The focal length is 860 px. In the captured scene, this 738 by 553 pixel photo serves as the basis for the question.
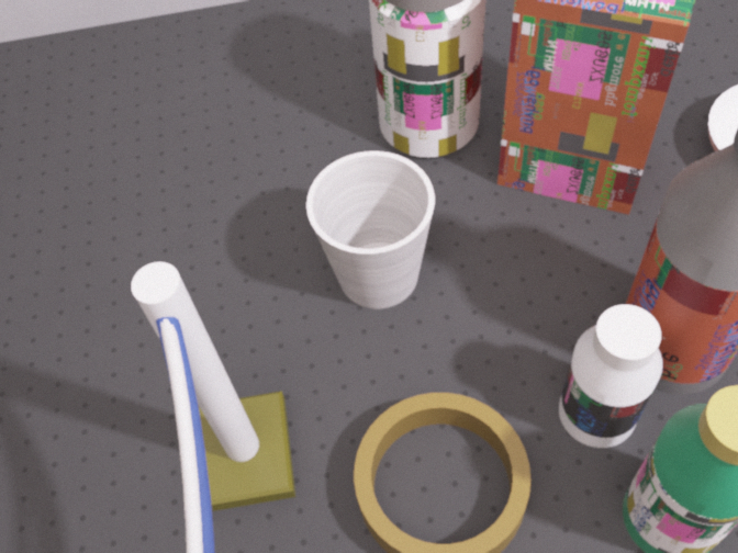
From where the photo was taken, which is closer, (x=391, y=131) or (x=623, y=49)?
(x=623, y=49)

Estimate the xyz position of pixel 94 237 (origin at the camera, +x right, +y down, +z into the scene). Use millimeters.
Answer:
(-191, -27, 593)

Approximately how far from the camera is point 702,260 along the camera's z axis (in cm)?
39.6

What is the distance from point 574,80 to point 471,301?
5.84 inches

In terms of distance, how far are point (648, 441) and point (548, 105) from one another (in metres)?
0.20

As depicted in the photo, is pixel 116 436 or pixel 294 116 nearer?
pixel 116 436

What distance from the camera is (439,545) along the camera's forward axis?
442 millimetres

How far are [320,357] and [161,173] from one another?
0.20 metres

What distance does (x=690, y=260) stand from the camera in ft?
1.32

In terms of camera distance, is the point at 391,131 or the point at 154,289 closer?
the point at 154,289

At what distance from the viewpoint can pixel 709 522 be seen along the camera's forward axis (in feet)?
1.28

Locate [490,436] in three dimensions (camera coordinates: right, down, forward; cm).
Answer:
(6.8, 9.0, 48.4)

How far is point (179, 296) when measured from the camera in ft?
1.12

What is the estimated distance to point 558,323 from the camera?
1.748ft

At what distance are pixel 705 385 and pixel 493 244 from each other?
157mm

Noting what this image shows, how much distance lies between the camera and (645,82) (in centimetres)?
47.5

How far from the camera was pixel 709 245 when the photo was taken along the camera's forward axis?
0.39 m
